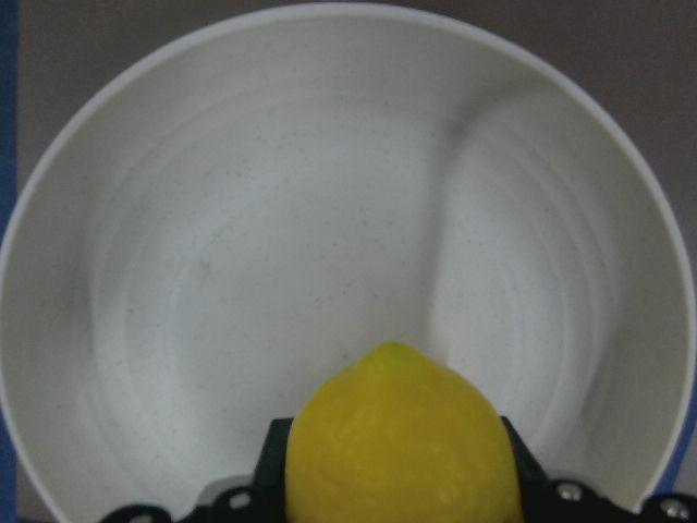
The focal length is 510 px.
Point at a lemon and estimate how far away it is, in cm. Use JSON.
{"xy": [395, 441], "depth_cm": 10.3}
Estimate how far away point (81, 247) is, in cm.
14.9
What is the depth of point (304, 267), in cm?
16.0
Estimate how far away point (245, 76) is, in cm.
13.5
